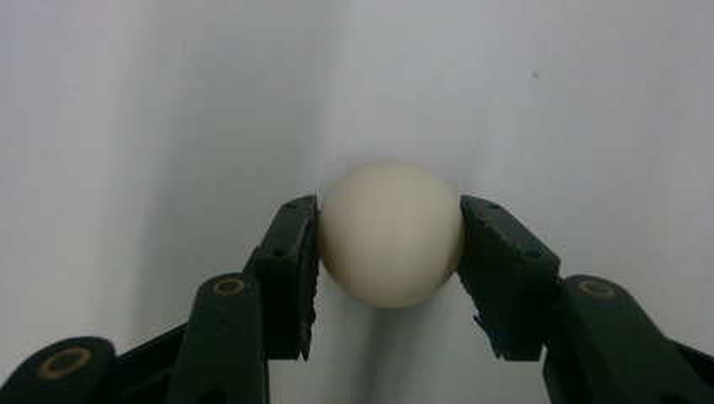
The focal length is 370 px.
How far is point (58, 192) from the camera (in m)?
0.142
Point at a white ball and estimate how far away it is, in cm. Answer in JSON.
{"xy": [389, 223], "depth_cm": 7.8}
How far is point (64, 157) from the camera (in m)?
0.140
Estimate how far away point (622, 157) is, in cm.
11.7
